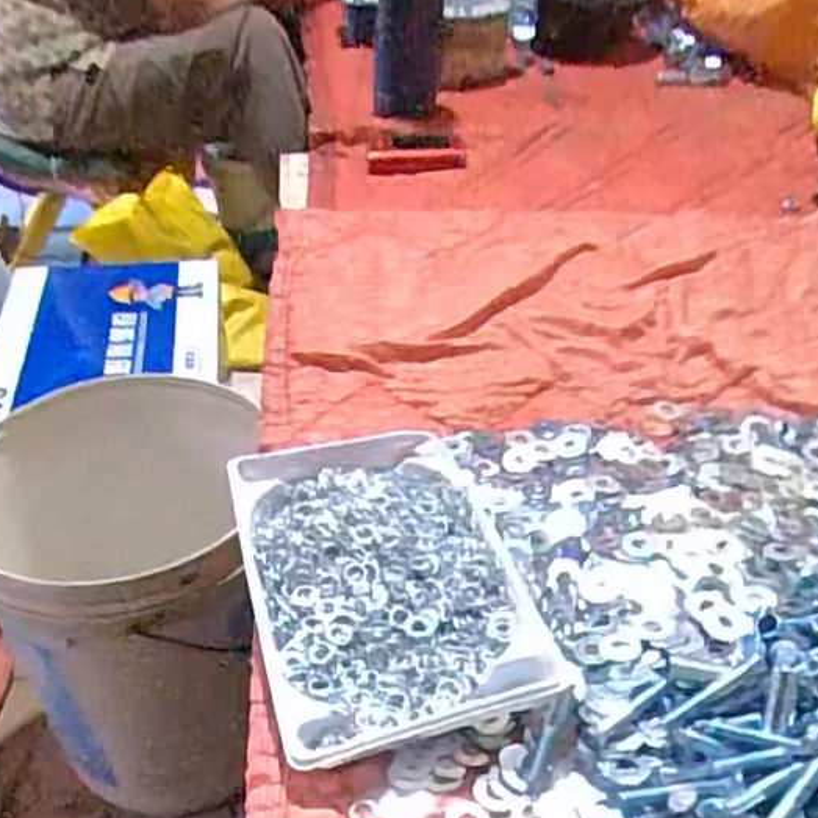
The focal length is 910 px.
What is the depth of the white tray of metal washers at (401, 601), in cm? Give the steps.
Opposite edges: (360, 437), (430, 738)
True span ~ 18.9 cm
Apparent span = sqrt((430 - 360)**2 + (738 - 437)**2) = 309 px
Distance = focal length * true span / apparent span = 910 * 18.9 / 309 = 55.7 cm
